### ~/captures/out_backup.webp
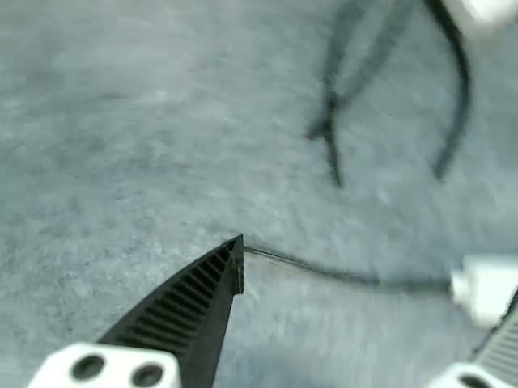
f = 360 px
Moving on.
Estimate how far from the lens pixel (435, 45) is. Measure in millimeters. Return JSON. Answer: {"estimate_mm": 190}
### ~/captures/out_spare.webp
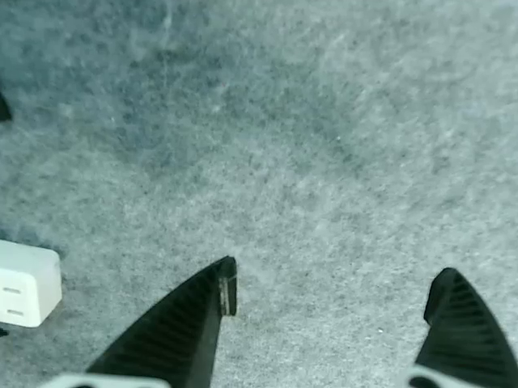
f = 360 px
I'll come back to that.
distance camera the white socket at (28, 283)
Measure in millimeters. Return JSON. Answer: {"estimate_mm": 144}
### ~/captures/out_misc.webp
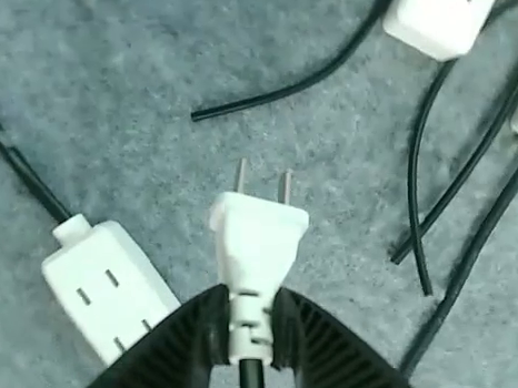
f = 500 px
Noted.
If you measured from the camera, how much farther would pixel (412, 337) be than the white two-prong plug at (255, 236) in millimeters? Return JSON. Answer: {"estimate_mm": 73}
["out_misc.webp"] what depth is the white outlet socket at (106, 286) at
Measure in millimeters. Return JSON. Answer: {"estimate_mm": 176}
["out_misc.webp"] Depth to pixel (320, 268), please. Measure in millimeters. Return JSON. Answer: {"estimate_mm": 197}
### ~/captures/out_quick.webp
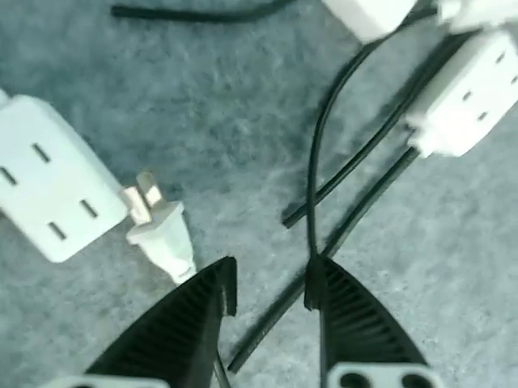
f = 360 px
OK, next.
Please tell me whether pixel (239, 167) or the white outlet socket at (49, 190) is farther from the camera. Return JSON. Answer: {"estimate": "pixel (239, 167)"}
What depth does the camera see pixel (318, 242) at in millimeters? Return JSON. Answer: {"estimate_mm": 163}
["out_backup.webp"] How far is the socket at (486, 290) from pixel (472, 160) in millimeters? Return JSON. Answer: {"estimate_mm": 66}
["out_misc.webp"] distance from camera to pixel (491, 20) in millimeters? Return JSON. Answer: {"estimate_mm": 184}
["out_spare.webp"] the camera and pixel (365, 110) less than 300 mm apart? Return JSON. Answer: {"estimate": true}
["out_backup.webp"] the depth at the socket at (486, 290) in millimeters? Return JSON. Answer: {"estimate_mm": 180}
